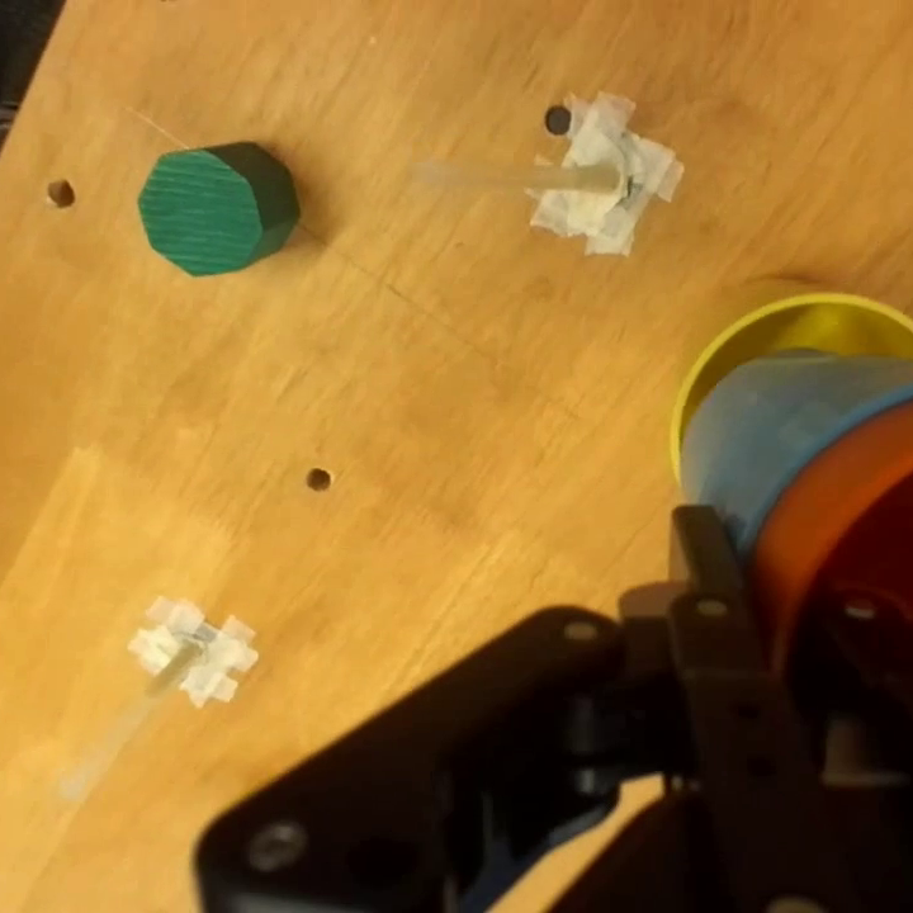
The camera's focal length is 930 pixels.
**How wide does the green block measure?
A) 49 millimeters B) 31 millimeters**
A

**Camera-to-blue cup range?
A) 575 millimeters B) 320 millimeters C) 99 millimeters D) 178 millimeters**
D

